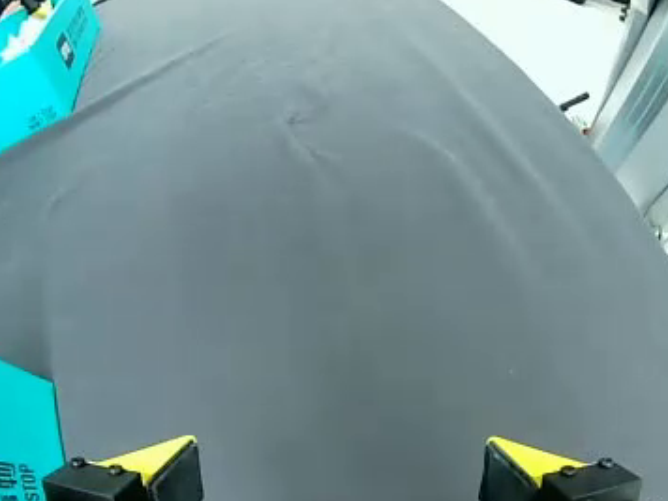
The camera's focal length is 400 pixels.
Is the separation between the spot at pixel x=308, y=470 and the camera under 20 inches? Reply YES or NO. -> YES
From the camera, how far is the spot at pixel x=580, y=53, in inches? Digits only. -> 77.7
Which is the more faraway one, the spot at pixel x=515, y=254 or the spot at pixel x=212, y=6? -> spot at pixel x=212, y=6
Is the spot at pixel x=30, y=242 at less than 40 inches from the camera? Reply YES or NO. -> YES
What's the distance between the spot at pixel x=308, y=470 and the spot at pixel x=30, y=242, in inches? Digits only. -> 15.4
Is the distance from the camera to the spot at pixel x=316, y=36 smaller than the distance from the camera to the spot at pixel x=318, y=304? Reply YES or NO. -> NO
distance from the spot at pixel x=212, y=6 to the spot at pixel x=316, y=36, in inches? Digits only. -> 10.4
